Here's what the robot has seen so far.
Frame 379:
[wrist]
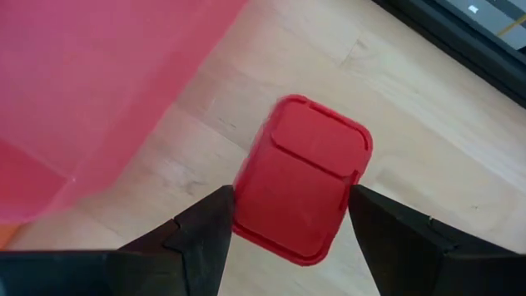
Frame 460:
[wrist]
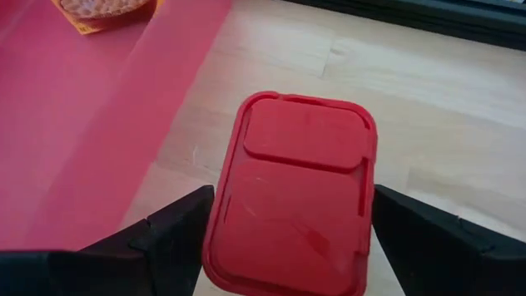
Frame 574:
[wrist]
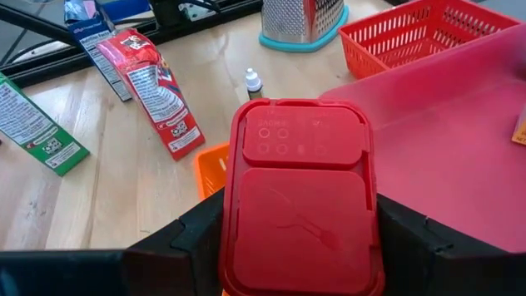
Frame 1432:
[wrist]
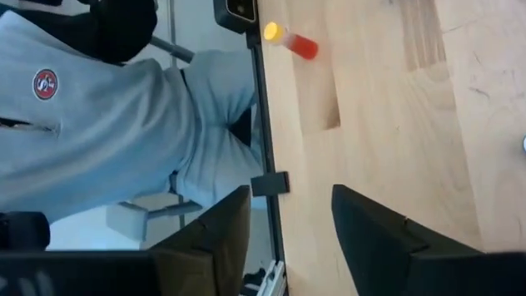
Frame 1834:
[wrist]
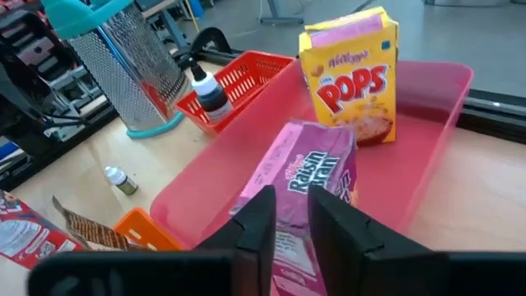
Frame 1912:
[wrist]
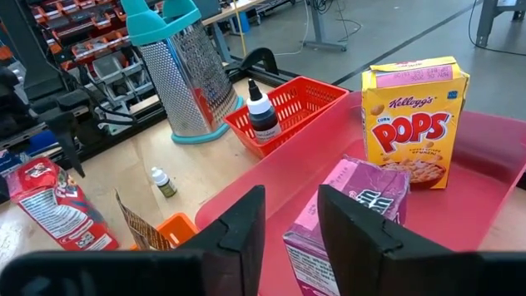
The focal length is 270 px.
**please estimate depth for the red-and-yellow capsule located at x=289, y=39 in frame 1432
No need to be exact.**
25cm

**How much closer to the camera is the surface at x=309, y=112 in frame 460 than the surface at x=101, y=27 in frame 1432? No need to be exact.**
48cm

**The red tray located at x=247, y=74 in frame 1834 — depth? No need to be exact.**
44cm

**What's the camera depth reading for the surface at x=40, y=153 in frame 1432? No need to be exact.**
55cm

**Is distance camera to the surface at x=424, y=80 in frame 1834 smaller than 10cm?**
no

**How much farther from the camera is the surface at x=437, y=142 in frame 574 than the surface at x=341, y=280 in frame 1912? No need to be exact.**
18cm

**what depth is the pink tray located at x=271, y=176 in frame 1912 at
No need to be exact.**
31cm

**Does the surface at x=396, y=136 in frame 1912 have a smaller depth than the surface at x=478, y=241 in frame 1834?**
no

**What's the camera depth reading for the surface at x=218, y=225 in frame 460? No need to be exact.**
8cm

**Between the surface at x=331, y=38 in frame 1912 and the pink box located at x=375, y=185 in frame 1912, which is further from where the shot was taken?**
the surface at x=331, y=38 in frame 1912

